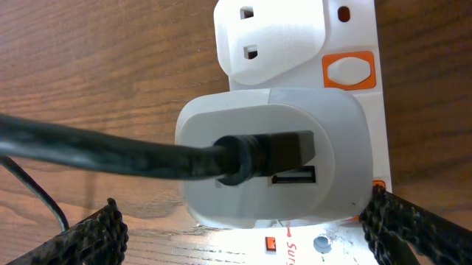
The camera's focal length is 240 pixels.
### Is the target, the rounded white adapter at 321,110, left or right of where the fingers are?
right

